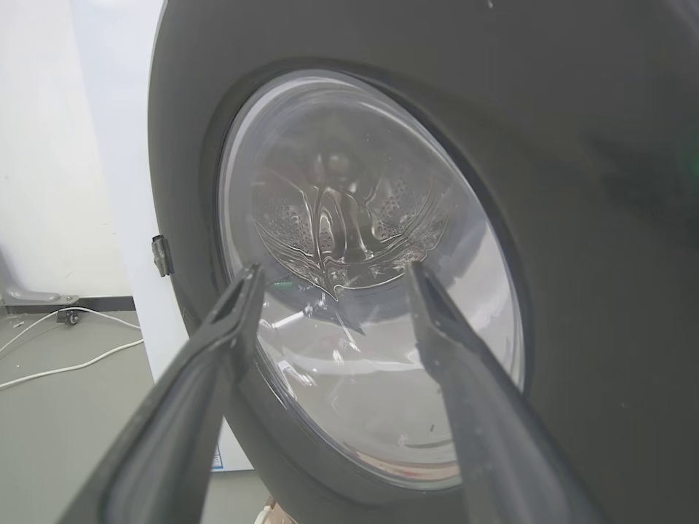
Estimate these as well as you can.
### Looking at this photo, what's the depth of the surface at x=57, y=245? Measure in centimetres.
100.8cm

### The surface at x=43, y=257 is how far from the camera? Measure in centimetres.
102.0cm

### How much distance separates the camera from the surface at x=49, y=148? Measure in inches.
35.0in

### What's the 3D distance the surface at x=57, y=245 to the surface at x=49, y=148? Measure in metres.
0.286m

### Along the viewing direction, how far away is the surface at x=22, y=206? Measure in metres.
0.947m

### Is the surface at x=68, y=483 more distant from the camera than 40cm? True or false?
true

